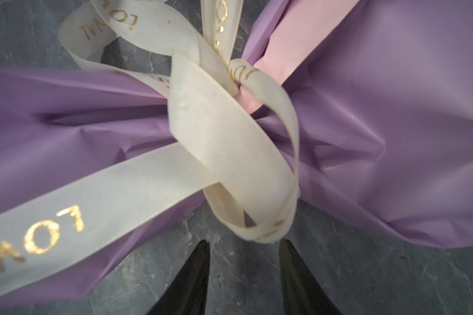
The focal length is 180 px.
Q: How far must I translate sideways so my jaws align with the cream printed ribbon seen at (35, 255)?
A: 2.5in to the left
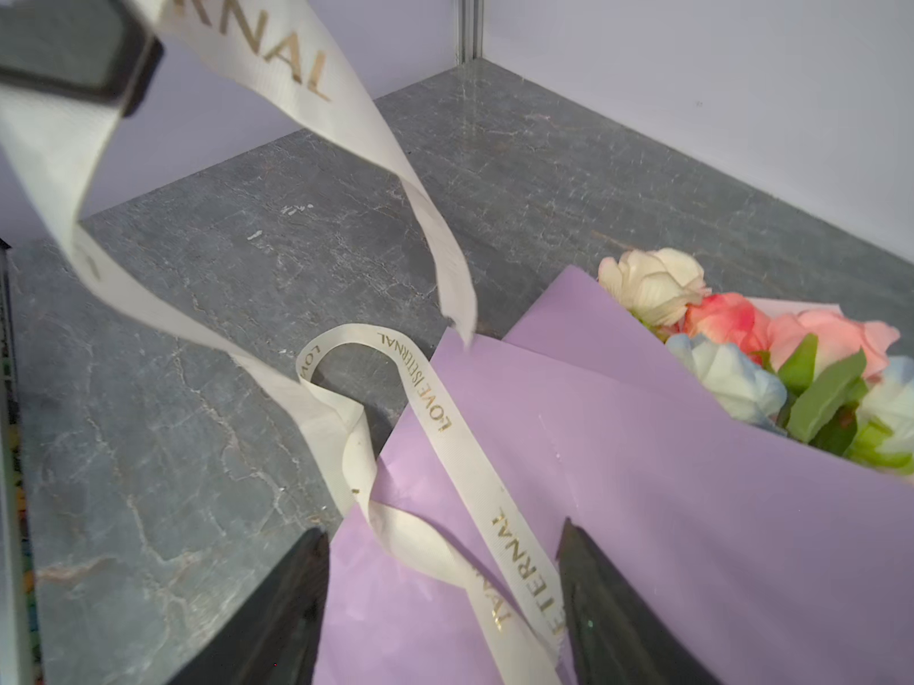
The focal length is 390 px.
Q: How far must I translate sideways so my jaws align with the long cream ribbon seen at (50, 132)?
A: 2.9in to the left
